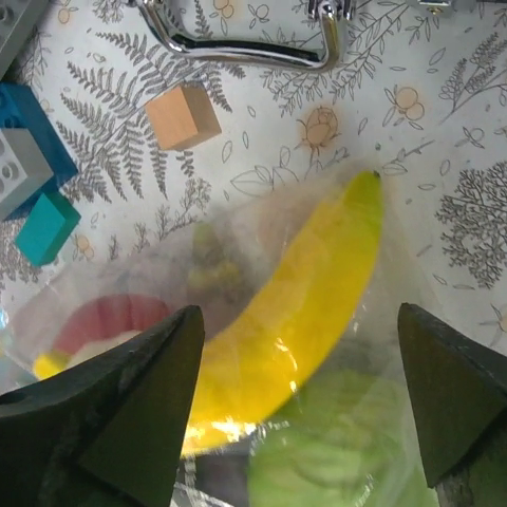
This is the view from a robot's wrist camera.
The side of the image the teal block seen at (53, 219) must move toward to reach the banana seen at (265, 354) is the right.
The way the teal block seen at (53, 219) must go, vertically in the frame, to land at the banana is down.
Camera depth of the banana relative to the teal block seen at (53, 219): closer.
